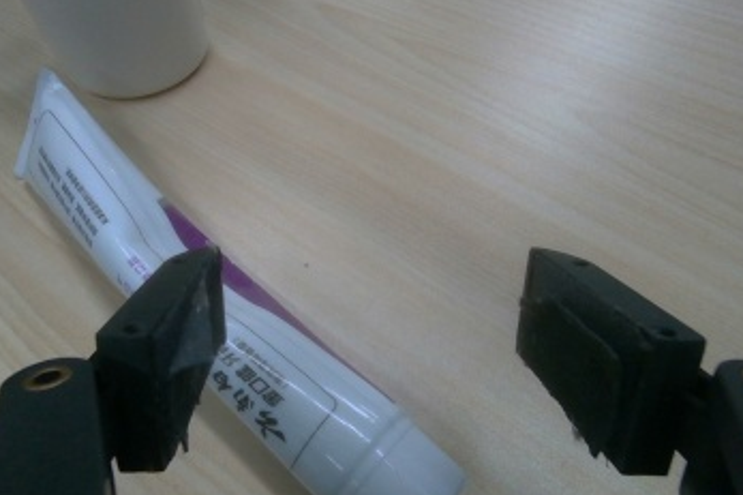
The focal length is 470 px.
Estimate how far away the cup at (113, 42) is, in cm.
19.6
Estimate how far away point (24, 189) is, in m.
0.189
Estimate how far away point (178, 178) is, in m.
0.190
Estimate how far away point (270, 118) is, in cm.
20.8
